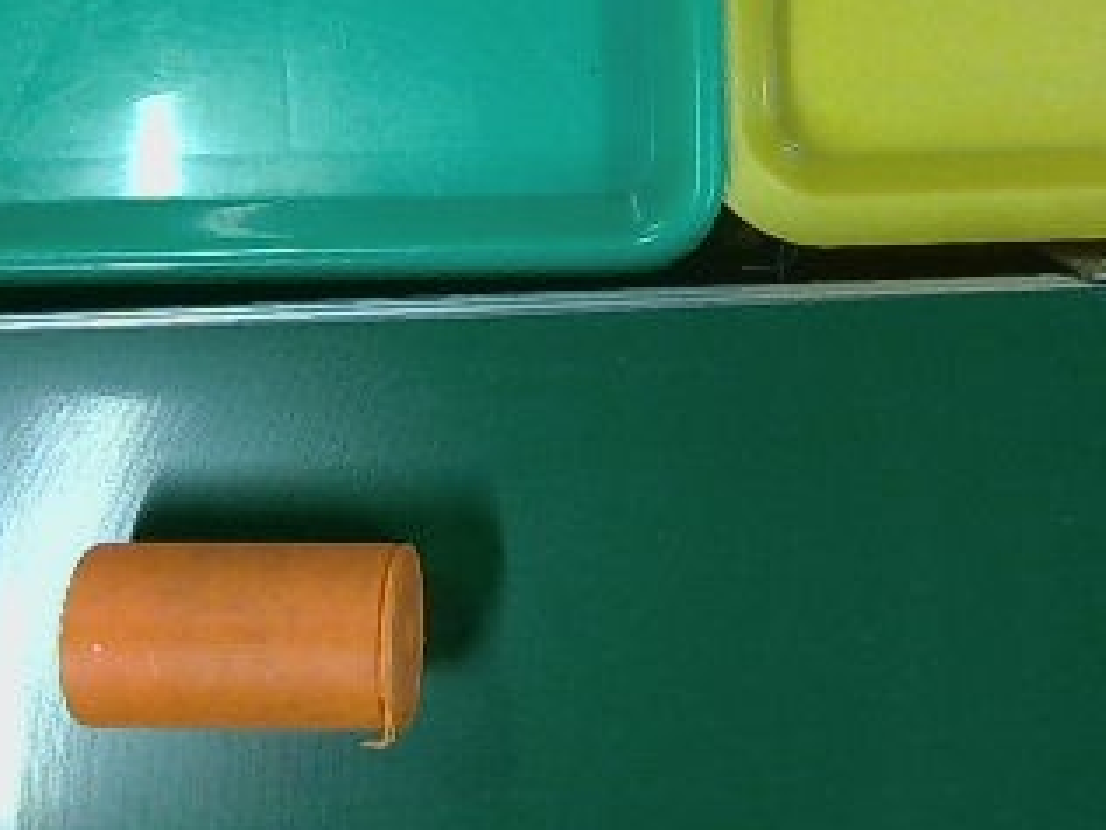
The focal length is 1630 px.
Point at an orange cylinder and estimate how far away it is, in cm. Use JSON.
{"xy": [180, 632], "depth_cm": 40.1}
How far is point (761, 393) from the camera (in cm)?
41.7
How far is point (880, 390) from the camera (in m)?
0.416
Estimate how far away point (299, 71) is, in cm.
47.2
